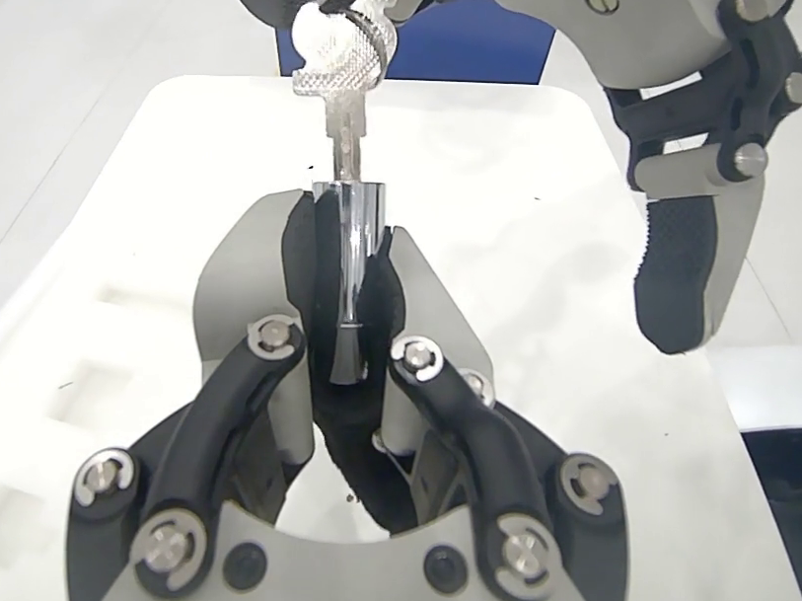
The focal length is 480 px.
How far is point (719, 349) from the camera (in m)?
0.702
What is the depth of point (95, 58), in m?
1.867
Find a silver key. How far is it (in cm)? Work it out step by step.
Position in the image: (347, 51)
Edge pixels: (343, 12), (347, 180)
Apparent span = sqrt((347 - 343)^2 + (180 - 12)^2) = 168 px
Physical span: about 3.8 cm
Distance = focal length * physical span / apparent span = 480 * 3.8 / 168 = 10.9 cm
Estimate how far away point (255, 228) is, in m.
0.108
